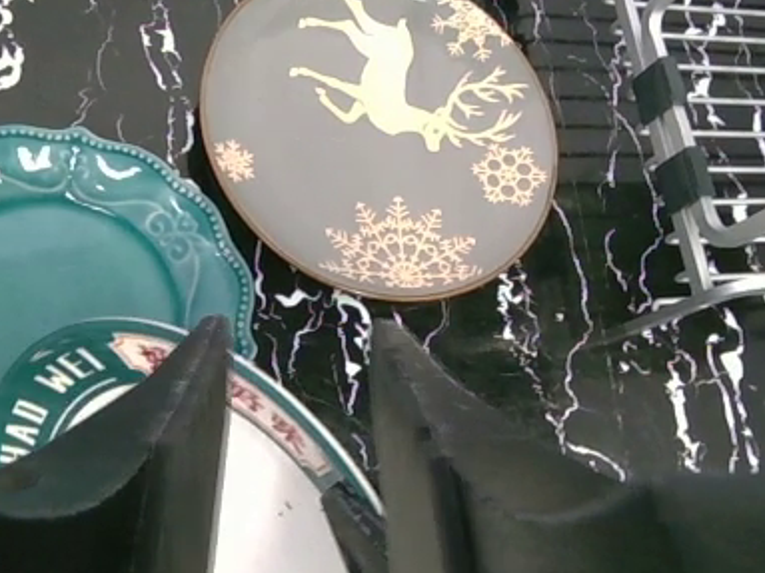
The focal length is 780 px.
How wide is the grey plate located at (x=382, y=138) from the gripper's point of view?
21.0 cm
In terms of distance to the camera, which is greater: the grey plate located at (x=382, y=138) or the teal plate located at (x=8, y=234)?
the grey plate
